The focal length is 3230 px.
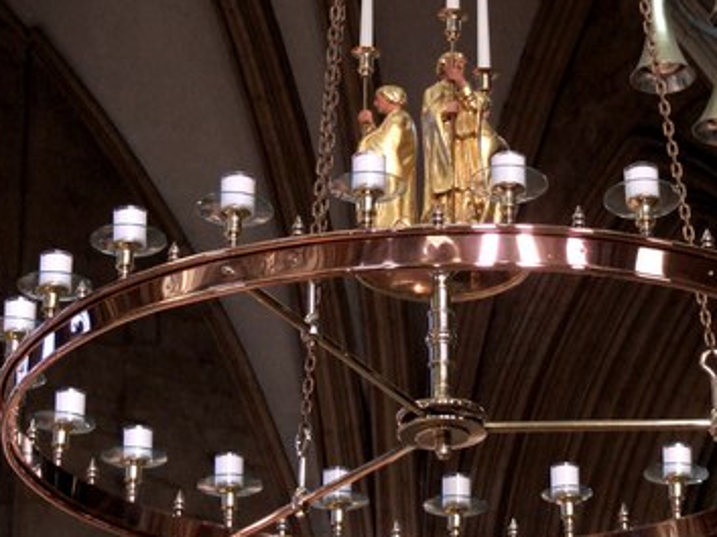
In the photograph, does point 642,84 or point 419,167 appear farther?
point 419,167

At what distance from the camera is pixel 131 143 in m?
17.3

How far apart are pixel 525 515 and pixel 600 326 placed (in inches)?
43.4

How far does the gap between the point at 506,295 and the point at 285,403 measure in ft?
4.30

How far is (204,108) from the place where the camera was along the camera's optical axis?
16.8 metres

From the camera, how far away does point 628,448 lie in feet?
59.2

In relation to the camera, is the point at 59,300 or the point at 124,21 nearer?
the point at 59,300

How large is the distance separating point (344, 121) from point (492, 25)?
35.6 inches

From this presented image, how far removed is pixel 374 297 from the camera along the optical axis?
16.4 meters

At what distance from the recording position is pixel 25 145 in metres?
17.4

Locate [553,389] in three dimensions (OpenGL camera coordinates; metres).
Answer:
(1.05, -0.65, -17.35)

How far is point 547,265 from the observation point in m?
8.38

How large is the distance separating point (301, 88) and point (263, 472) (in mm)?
2323

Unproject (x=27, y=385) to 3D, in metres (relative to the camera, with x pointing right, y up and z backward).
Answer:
(-0.93, -0.33, -9.08)

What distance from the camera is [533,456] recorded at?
17.5m

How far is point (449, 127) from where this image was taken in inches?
369

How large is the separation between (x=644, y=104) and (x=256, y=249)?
8162 millimetres

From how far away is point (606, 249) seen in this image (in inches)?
336

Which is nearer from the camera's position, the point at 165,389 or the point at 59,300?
the point at 59,300

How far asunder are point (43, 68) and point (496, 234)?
367 inches

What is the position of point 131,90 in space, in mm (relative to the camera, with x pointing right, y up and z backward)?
(-1209, 945, -17191)
